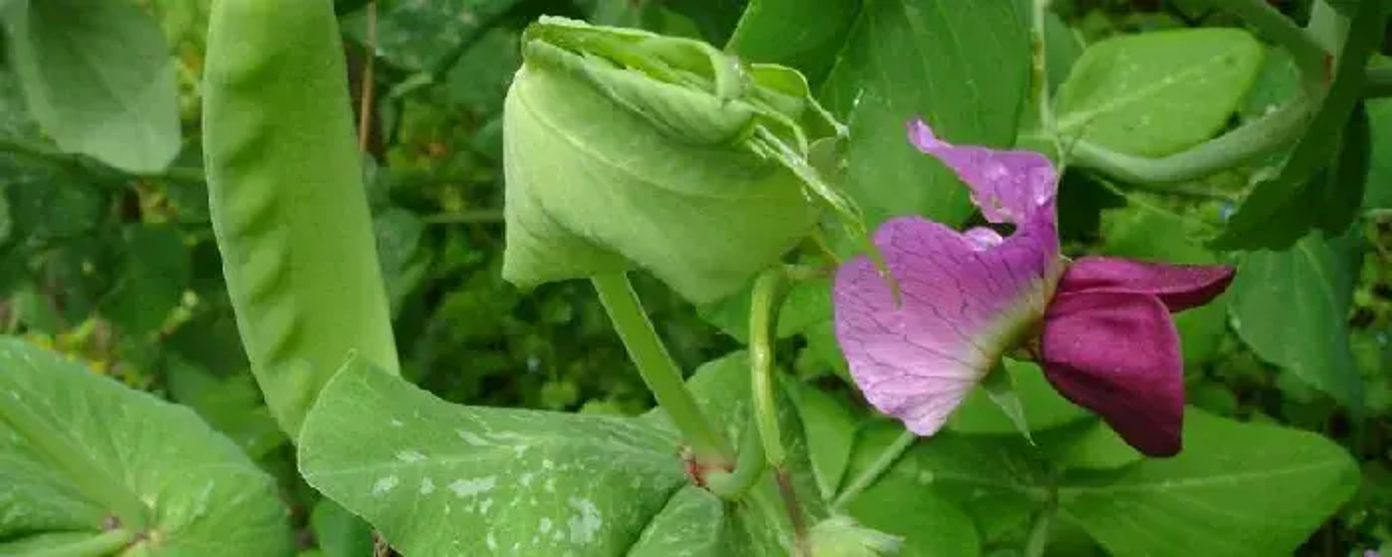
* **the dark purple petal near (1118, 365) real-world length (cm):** 1.7
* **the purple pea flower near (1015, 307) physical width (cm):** 3.0
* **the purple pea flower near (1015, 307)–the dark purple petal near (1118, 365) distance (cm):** 1.0
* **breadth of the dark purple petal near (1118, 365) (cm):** 1.1
